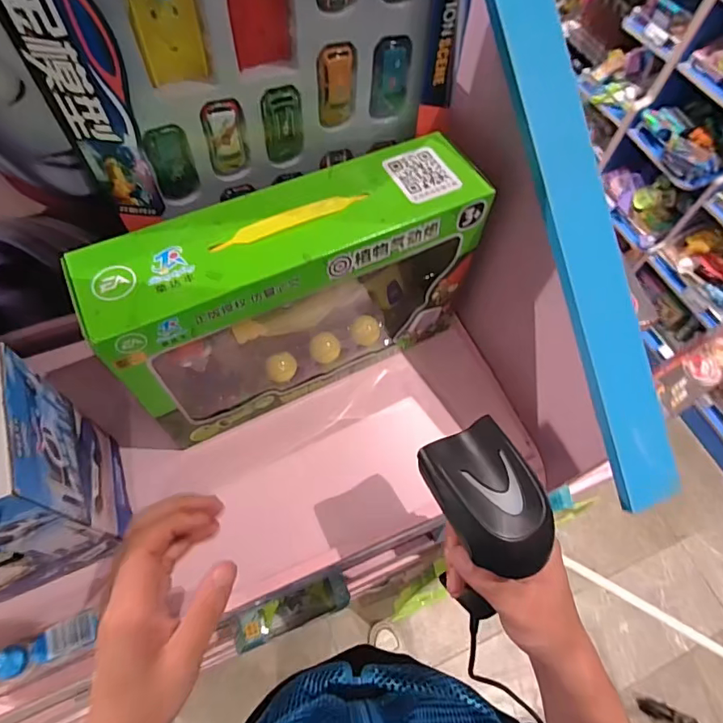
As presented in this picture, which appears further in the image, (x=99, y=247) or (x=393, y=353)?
(x=393, y=353)

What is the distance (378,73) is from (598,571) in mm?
1722

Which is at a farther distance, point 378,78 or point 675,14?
point 675,14

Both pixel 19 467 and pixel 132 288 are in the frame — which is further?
pixel 132 288

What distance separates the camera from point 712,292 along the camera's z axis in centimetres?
163.2

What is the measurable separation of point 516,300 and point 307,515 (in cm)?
29.3

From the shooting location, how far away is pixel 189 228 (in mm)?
358

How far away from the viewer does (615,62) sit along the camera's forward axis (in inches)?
71.22

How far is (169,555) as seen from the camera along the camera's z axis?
1.147 ft

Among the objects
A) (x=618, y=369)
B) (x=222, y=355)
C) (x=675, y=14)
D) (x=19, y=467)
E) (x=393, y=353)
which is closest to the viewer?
(x=19, y=467)

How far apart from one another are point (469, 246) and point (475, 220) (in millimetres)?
30

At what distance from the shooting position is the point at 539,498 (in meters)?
0.309

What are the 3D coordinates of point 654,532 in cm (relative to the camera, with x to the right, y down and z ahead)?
(100.6, 58.7, 163.3)

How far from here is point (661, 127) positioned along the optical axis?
159.9 cm

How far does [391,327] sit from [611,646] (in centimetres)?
149.8

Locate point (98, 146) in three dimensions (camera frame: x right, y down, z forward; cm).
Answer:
(-17.8, -14.5, 32.2)

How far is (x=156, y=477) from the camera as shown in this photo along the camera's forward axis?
468mm

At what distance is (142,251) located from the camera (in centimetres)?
34.5

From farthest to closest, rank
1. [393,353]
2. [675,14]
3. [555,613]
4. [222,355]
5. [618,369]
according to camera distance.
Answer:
[675,14] → [393,353] → [222,355] → [618,369] → [555,613]

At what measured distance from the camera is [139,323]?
31.5 cm

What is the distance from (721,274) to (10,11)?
6.458 ft

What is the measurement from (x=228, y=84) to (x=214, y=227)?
0.327ft

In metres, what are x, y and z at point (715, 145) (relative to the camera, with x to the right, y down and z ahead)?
(1.213, -0.742, 1.631)
